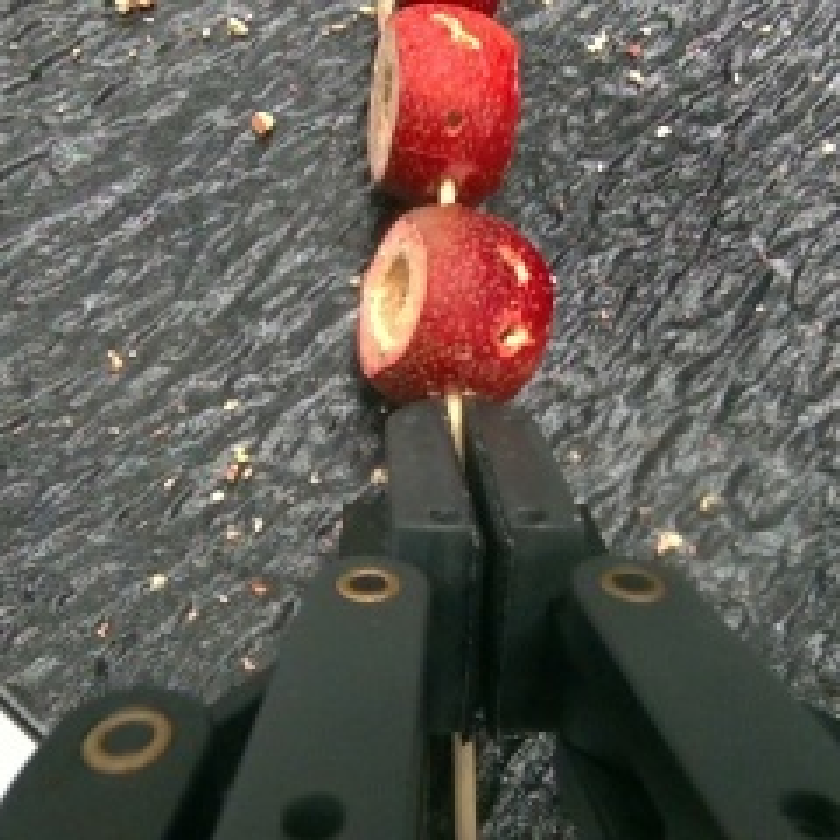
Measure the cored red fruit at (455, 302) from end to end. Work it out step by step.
True size ≈ 2.4 cm
Endpoints: (455, 208), (455, 390)
Size in the image = 390 - 208 = 182 px
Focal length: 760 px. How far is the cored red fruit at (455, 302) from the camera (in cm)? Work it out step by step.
Depth = focal length · true size / size in the image = 760 · 2.4 / 182 = 10.0 cm
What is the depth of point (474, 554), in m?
0.078
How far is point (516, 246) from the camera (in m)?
0.097
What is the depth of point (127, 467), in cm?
11.2
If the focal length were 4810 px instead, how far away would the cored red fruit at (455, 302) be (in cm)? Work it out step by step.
Depth = focal length · true size / size in the image = 4810 · 2.4 / 182 = 63.4 cm
